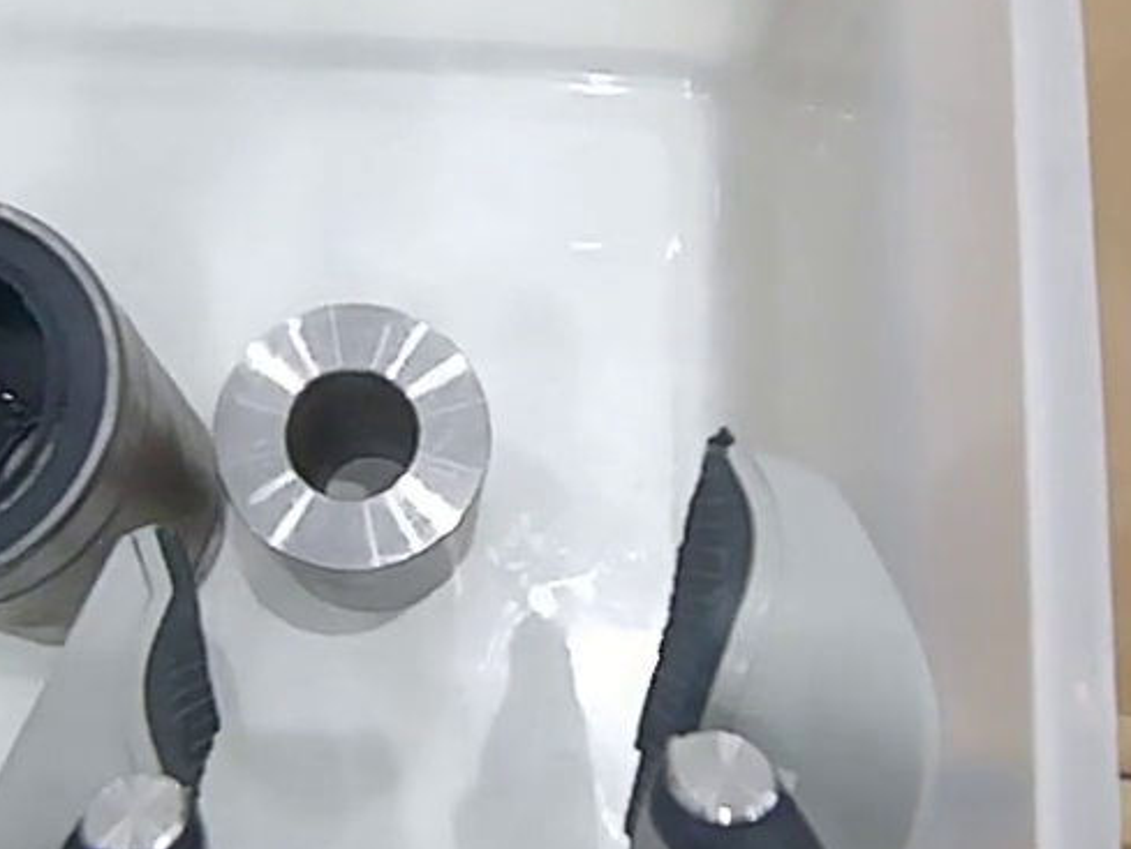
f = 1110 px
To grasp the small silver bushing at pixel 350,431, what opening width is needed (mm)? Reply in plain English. The width across the small silver bushing at pixel 350,431 works out to 38mm.
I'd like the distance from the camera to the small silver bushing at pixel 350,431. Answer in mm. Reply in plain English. From the viewpoint of this photo, the small silver bushing at pixel 350,431 is 160mm away.
